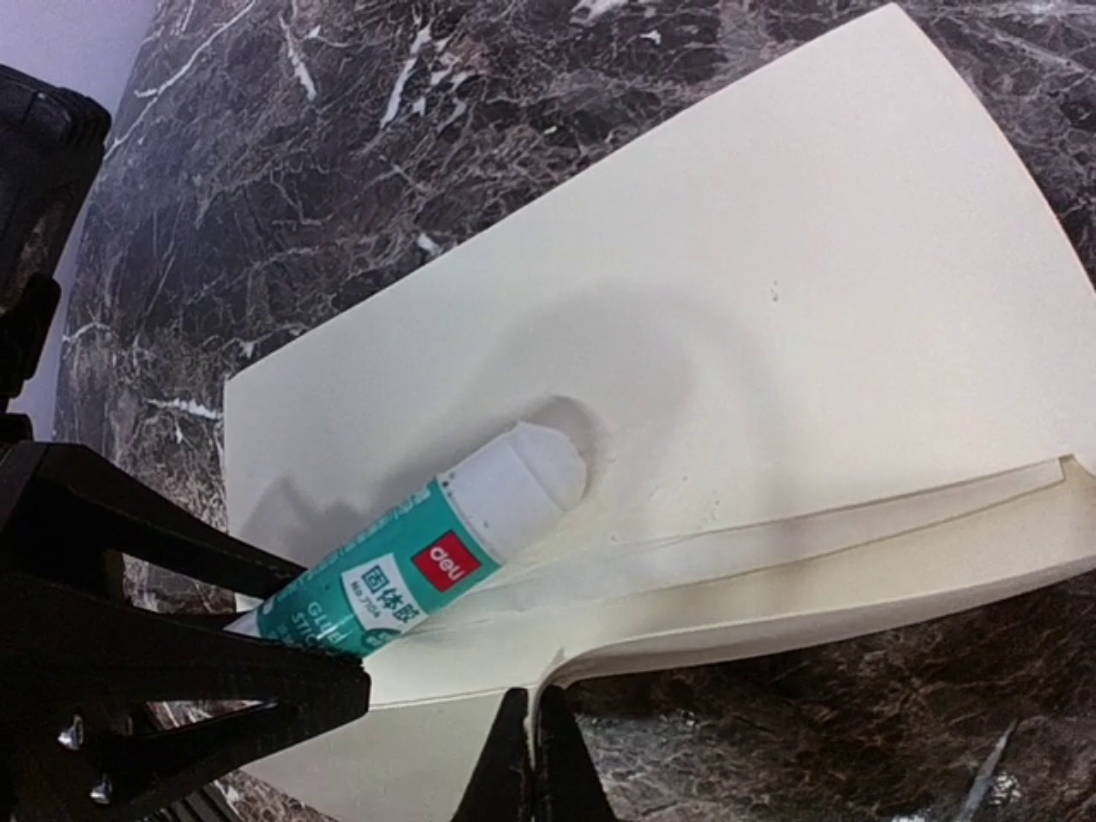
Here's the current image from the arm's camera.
In reality, the white cap at x=523, y=480 is 27mm wide.
From the lens, the white cap at x=523, y=480 is about 113mm away.
A straight line from the white cap at x=523, y=480 to the glue stick at x=451, y=535 would be 17mm long.
